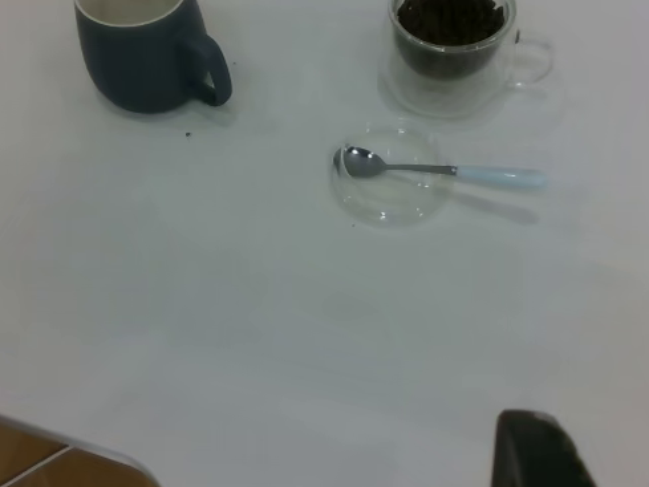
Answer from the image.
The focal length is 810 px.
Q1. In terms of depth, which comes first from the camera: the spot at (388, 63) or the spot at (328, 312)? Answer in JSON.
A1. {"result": "spot at (328, 312)"}

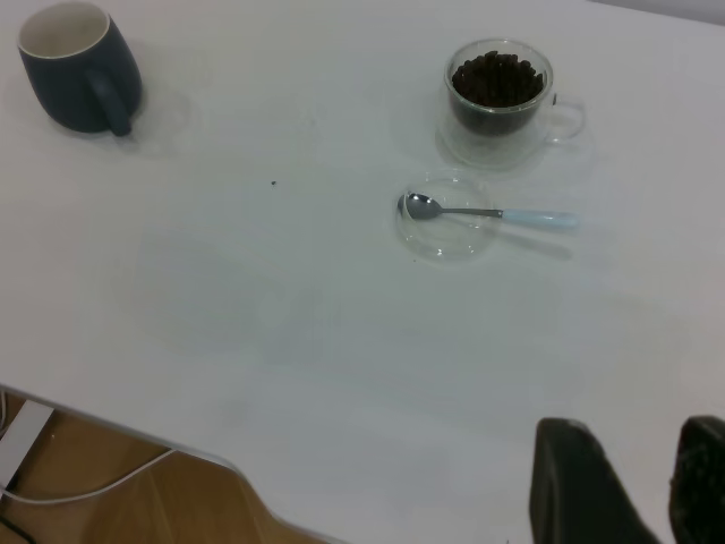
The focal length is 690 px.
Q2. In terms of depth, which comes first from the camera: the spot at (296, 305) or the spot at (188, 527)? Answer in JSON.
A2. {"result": "spot at (296, 305)"}

